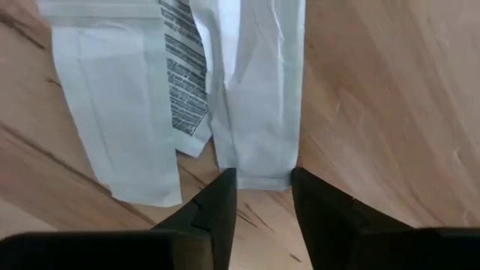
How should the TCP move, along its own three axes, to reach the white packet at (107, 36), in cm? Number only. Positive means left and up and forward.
[4.9, 5.8, -2.1]
